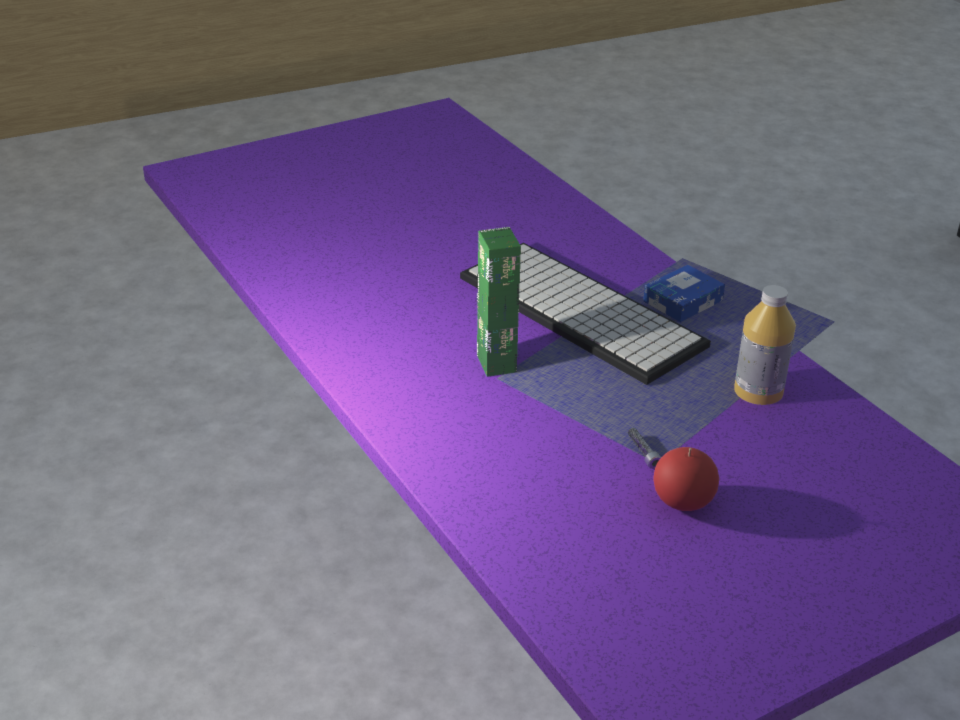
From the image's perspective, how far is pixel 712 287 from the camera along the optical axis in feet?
5.93

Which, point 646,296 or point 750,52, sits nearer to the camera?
point 646,296

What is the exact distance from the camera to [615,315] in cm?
176.6

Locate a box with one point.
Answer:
(683,293)

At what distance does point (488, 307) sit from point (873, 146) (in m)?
2.89

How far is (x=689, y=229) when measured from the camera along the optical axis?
3675mm

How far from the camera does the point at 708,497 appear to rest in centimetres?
143.2

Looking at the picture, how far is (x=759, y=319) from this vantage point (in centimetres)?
157.6

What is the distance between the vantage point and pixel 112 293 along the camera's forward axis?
11.014 ft

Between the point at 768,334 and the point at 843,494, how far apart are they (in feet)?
0.71

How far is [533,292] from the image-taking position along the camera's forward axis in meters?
1.81

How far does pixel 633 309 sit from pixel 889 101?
303.3 centimetres

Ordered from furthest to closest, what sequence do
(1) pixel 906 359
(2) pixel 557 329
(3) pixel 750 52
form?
(3) pixel 750 52, (1) pixel 906 359, (2) pixel 557 329

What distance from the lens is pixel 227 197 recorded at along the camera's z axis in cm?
207.4

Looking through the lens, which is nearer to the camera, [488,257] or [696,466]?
[696,466]

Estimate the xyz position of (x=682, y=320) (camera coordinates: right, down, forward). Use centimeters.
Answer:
(28.2, -5.5, 178.5)

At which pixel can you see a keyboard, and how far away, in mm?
(600,318), 1759 mm

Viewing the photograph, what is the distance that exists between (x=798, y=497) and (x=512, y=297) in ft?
1.39

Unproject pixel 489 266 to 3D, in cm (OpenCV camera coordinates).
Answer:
(1.2, -11.5, 157.7)
